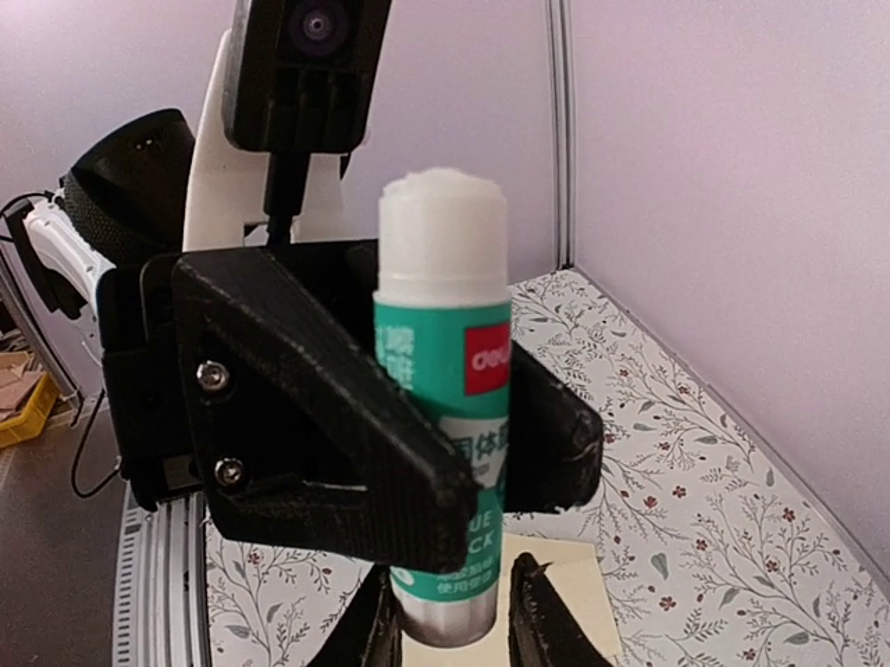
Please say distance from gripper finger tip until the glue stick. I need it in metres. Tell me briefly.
About 0.067 m straight-line.

